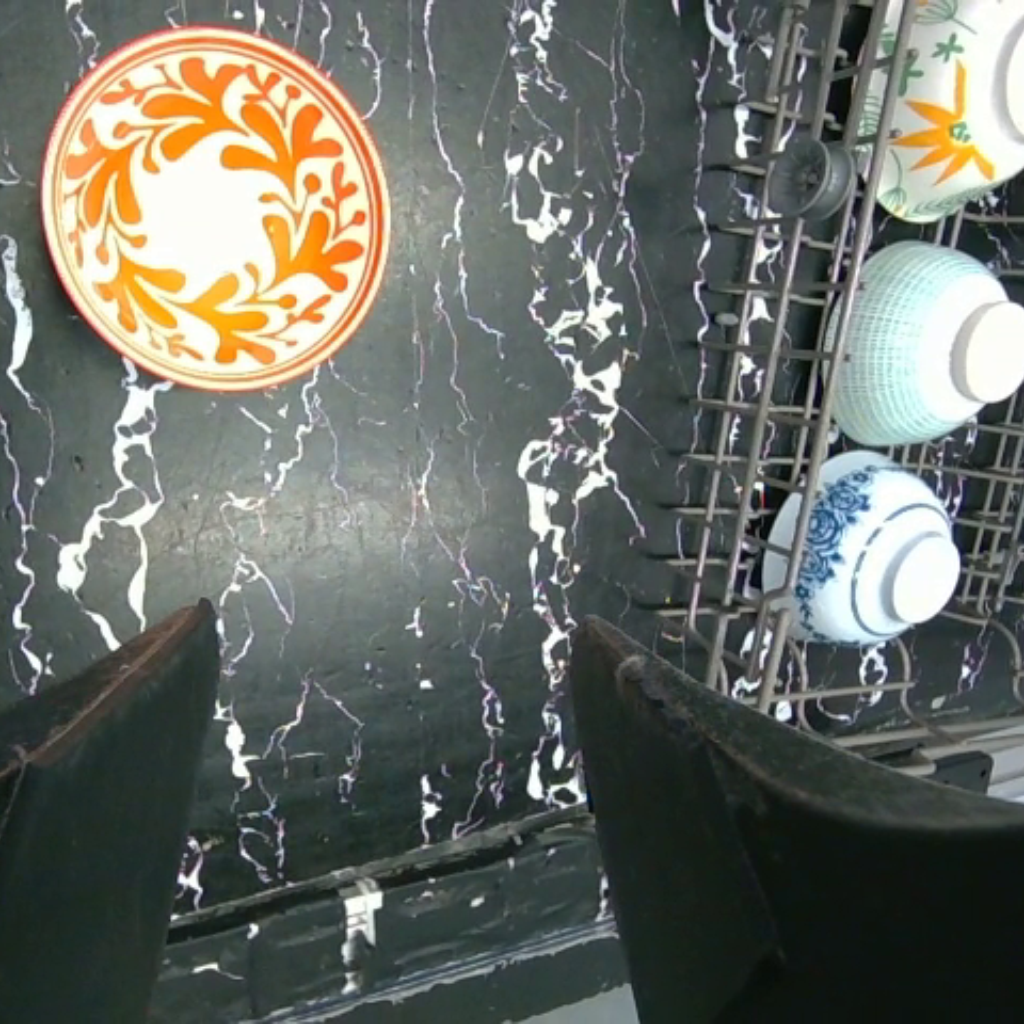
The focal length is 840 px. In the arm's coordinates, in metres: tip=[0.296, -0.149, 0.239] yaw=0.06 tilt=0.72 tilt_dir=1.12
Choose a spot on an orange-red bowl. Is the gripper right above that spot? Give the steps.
Orange-red bowl: at (216, 205)
Spot straight below the gripper: (189, 435)
Error right in the image ≈ 0.012 m
Error up in the image ≈ 0.089 m
Image right, in the arm's axes = (cos(yaw), sin(yaw)) = (cos(0.06), sin(0.06)) = (0.998, 0.060)
Image up, in the arm's axes = (-sin(yaw), cos(yaw)) = (-0.060, 0.998)
Move = error right × image right + error up × image up = 0.012 × (0.998, 0.060) + 0.089 × (-0.060, 0.998) = (0.007, 0.090) m
New position = tip + move = (0.296, -0.149) + (0.007, 0.090) = (0.303, -0.059) m
Distance to move = √(0.007² + 0.090²) = 0.090 m
Lined up (within 0.02 m)? 0.090 ≥ 0.02, so no
